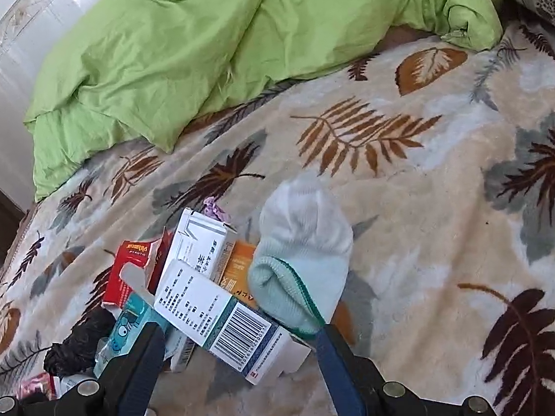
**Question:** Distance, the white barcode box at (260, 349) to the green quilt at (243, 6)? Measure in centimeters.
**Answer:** Looks like 48.8 centimeters.

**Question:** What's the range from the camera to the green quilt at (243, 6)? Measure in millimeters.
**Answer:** It's about 373 millimeters away.

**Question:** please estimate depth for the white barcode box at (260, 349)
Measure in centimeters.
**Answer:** It's roughly 14.7 centimeters from the lens.

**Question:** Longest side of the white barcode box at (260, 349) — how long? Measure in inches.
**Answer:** Maybe 3.5 inches.

